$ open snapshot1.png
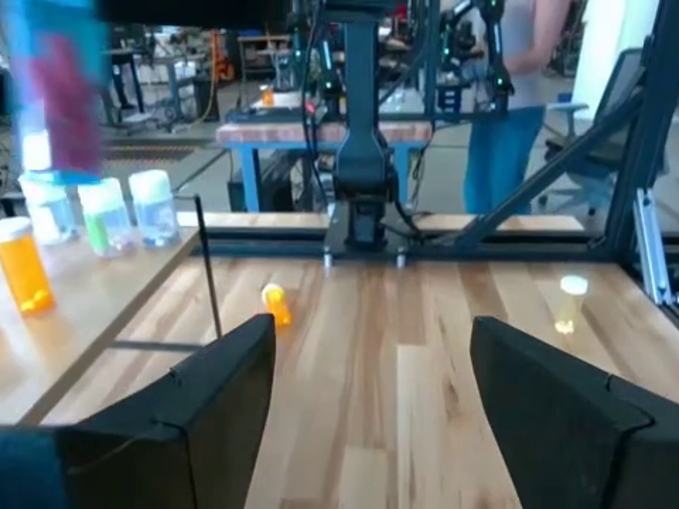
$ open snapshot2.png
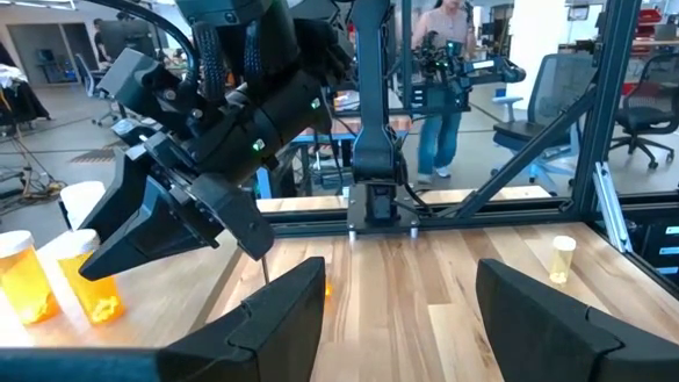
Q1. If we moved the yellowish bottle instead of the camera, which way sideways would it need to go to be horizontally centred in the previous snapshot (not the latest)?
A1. right

